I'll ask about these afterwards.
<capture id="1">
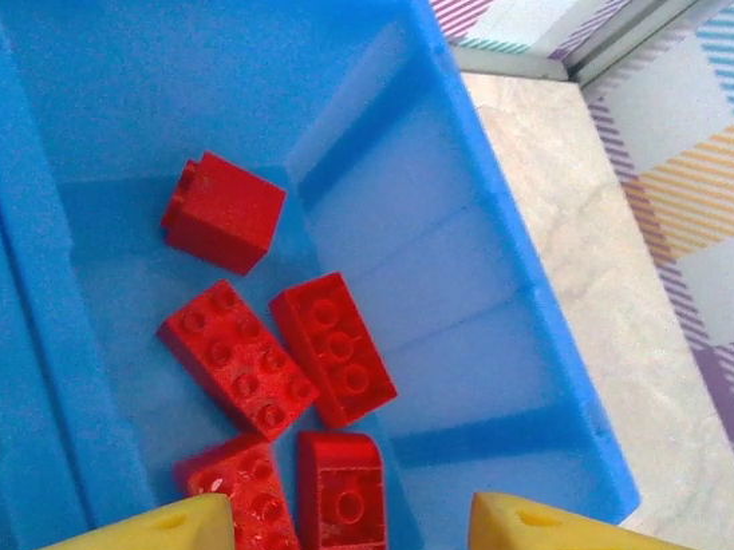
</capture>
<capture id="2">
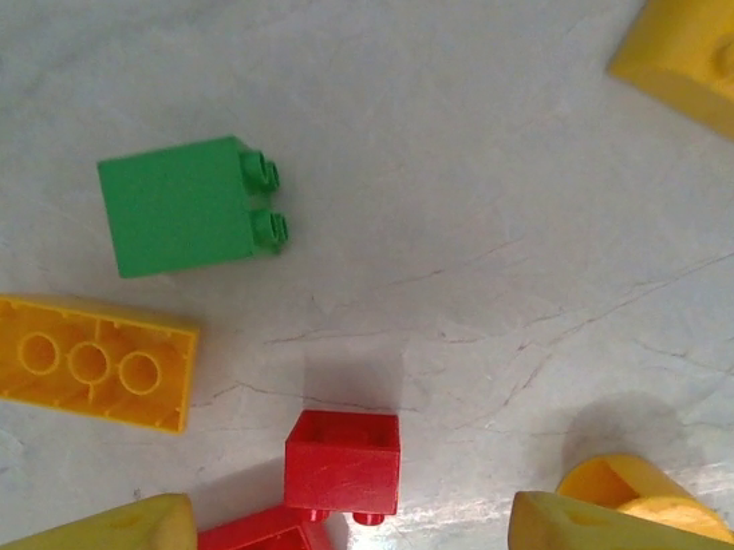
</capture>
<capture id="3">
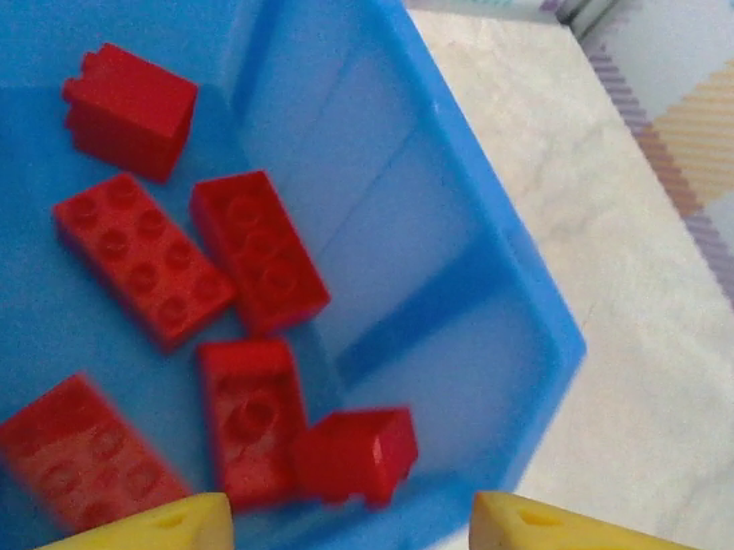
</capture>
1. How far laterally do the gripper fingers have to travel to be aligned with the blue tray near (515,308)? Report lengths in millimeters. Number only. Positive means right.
43
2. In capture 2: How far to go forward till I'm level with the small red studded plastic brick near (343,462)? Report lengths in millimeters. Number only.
44
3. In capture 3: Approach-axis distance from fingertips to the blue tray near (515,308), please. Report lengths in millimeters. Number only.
55
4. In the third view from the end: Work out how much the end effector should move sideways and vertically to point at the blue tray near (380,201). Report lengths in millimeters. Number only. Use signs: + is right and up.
14, 21
